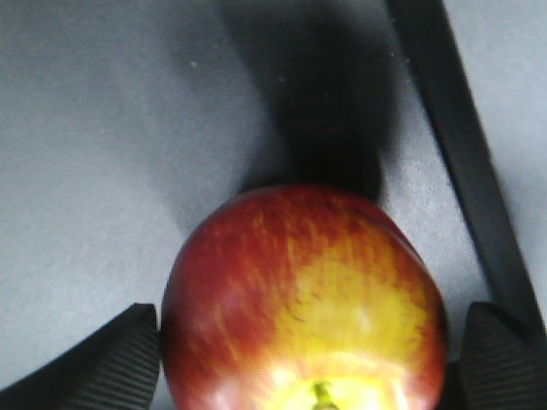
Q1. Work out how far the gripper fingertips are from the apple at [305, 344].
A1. The apple at [305, 344] is 1.9 cm away.

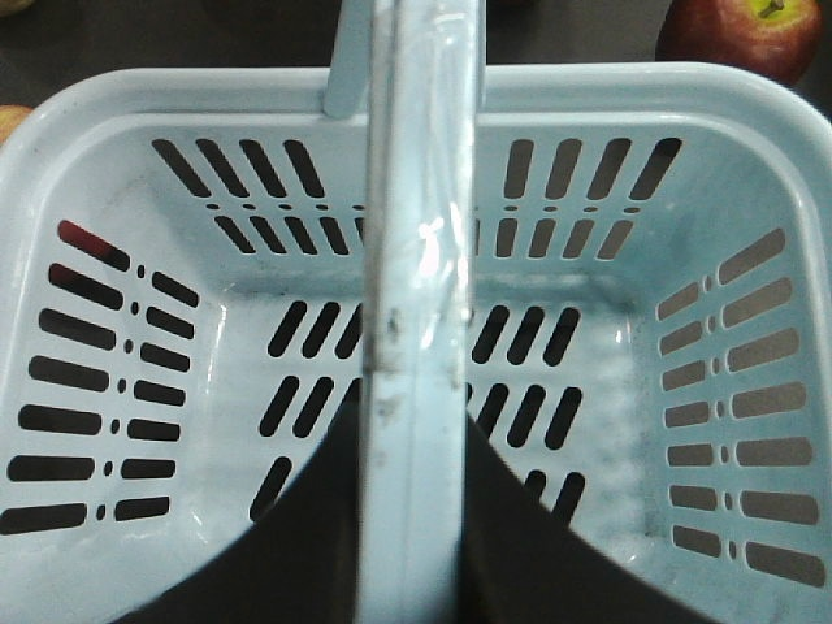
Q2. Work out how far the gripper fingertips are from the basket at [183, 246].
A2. The basket at [183, 246] is 21.5 cm away.

